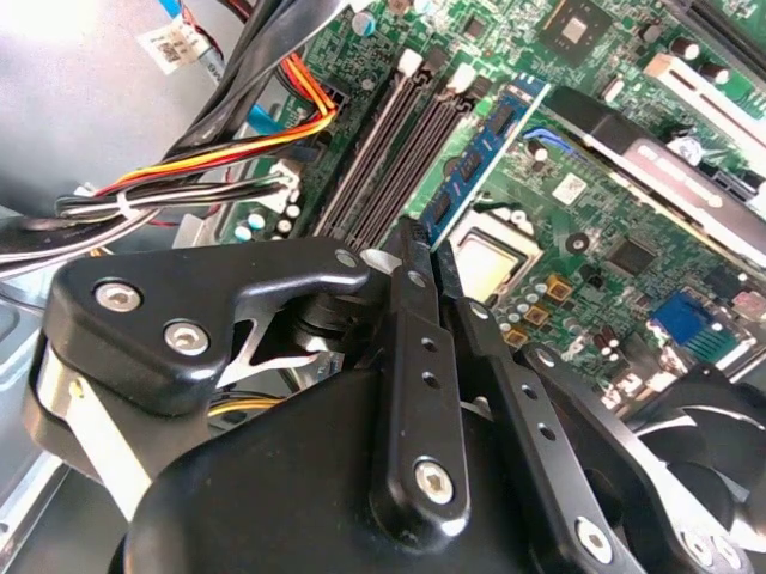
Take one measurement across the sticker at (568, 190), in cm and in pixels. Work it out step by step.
True size ≈ 1.3 cm
Opposite edges: (560, 201), (578, 178)
Apparent size = √((578 - 560)² + (201 - 178)²) = 29 px
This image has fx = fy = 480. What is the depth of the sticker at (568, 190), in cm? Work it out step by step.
Depth = focal length · true size / apparent size = 480 · 1.3 / 29 = 21.5 cm
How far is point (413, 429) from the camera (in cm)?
7.1
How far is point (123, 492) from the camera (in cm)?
6.6
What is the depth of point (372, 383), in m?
0.09
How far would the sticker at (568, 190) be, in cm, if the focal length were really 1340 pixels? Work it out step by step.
Depth = focal length · true size / apparent size = 1340 · 1.3 / 29 = 60.1 cm
